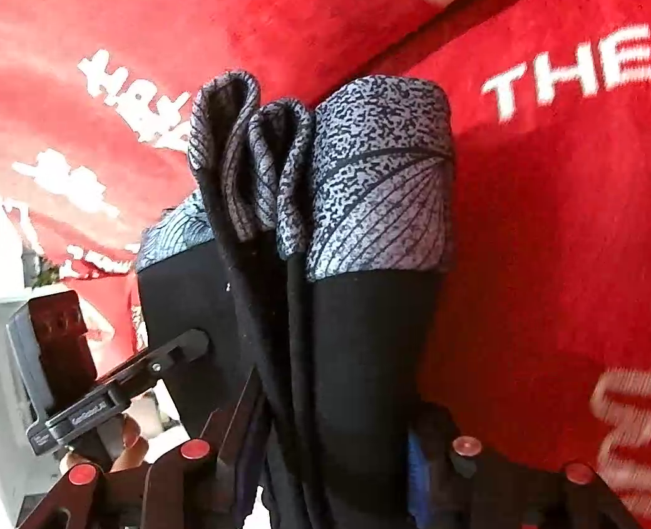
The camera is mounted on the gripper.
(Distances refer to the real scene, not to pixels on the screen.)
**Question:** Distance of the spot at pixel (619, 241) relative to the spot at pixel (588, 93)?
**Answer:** 69 mm

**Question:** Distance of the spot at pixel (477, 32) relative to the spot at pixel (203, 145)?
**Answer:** 179 mm

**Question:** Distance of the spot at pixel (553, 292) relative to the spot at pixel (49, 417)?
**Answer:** 325 mm

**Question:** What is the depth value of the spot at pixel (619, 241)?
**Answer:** 126 mm

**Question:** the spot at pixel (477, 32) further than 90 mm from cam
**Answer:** Yes

